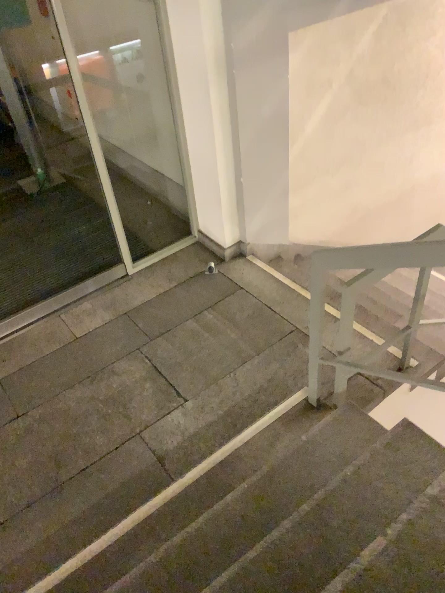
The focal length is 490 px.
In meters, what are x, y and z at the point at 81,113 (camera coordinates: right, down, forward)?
(-0.83, -1.04, 2.91)

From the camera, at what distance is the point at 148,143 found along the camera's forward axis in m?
4.20

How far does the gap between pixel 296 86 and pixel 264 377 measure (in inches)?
79.1

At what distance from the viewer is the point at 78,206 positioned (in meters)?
4.68

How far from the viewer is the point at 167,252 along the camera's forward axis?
3.87m

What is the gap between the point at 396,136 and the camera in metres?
4.43

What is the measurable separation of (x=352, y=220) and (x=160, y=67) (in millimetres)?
2175

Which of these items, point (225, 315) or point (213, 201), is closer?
point (225, 315)

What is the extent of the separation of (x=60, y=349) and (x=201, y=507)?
1.54m

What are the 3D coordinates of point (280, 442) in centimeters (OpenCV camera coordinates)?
(28, 71, 230)

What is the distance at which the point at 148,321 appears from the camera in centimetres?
332

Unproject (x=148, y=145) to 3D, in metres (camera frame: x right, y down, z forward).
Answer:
(-0.62, -1.23, 4.22)

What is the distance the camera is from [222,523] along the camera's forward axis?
1.92m

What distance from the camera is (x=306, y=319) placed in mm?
3119

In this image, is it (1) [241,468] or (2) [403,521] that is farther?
(1) [241,468]

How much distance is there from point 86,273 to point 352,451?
2.53 m

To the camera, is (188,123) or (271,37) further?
(188,123)

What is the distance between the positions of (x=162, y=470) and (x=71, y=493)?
45 cm

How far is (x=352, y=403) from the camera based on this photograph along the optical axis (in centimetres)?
244

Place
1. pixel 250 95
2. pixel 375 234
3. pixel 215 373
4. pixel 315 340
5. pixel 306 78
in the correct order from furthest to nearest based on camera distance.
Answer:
pixel 375 234 → pixel 306 78 → pixel 250 95 → pixel 215 373 → pixel 315 340

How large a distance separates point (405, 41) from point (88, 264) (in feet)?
10.2

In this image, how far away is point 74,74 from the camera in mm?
2807

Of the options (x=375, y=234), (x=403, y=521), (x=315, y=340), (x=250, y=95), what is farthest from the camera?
(x=375, y=234)
